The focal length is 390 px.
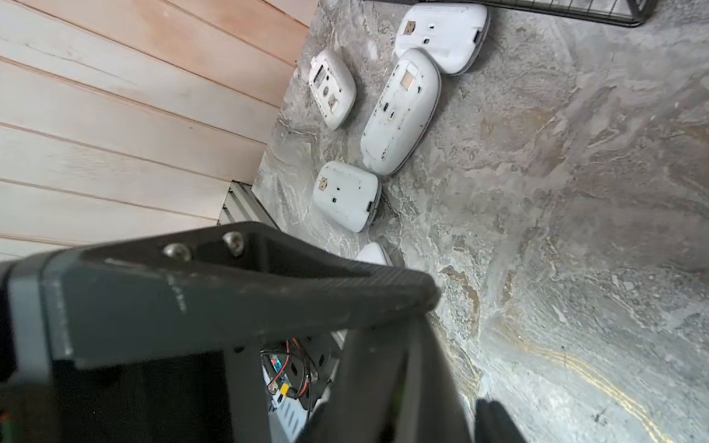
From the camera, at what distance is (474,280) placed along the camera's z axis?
28.3 cm

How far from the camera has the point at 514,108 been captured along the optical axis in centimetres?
27.4

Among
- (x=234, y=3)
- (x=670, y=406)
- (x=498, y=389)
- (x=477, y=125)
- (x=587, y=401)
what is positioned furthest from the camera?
(x=234, y=3)

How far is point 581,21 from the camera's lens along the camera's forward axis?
0.781 feet

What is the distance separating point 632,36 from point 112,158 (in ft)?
2.090

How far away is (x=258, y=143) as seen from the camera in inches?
26.54

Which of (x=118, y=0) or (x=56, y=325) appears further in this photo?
(x=118, y=0)

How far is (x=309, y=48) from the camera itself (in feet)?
1.868

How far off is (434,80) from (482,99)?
0.043 m

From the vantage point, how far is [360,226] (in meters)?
0.371

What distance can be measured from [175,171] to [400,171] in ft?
1.351

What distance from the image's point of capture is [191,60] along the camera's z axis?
58.7 centimetres

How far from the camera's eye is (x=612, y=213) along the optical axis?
209 millimetres

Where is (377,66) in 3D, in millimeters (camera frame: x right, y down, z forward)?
(28, -162, 428)

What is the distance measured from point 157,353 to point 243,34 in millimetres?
599

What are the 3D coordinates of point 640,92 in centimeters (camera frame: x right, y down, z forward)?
(16.8, -7.1, 20.4)

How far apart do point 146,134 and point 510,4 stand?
52.7cm

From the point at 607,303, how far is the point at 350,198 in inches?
9.50

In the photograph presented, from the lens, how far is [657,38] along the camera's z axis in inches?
7.83

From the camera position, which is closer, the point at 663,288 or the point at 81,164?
the point at 663,288

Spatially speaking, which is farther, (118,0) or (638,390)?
(118,0)

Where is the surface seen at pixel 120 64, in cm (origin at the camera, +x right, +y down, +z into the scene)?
(-30.2, -19.6, 55.9)

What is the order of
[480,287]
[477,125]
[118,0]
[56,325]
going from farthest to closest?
[118,0] → [477,125] → [480,287] → [56,325]
